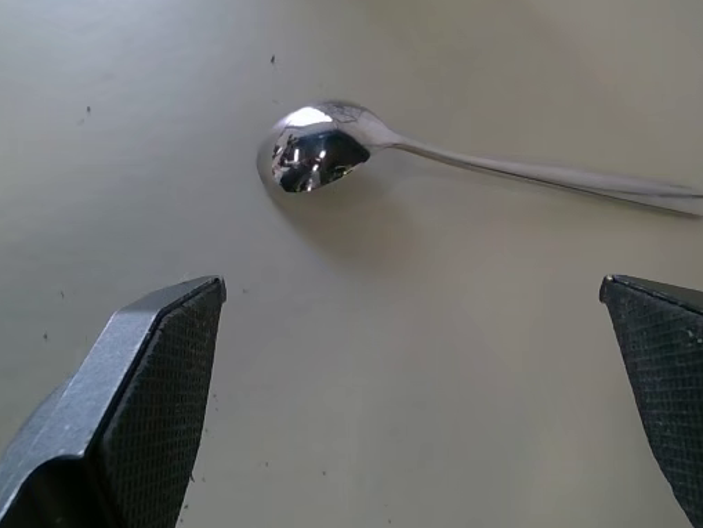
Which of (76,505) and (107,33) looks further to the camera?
(107,33)

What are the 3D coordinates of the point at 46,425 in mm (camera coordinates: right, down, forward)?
(-34, 18, 59)

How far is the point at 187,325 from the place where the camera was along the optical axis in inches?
3.29

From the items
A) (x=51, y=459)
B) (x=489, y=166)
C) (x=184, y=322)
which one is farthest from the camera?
(x=489, y=166)

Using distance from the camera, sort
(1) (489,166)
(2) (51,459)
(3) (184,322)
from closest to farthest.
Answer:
(2) (51,459)
(3) (184,322)
(1) (489,166)

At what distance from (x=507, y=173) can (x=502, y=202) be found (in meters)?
0.01

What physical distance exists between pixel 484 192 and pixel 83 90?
16.4 centimetres

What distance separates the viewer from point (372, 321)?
179 mm

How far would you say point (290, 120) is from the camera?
0.692 ft

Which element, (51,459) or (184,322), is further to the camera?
(184,322)

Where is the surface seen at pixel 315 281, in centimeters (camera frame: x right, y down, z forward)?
(-1.2, 0.6, 18.5)

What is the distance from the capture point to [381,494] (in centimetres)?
14.7

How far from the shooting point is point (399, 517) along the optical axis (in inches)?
5.67

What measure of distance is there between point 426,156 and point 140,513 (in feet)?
0.56

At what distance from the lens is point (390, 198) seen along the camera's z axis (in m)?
0.20

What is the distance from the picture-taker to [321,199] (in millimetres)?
199

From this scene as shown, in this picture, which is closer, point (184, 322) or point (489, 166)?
point (184, 322)

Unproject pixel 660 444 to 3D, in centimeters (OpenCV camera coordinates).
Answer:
(4.9, 2.9, 8.7)

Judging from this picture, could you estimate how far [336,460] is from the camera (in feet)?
0.49

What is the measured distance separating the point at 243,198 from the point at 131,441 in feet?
0.47

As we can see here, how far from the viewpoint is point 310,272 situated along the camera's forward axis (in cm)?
18.6

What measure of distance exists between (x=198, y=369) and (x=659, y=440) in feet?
0.25

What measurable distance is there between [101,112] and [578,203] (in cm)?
18.8
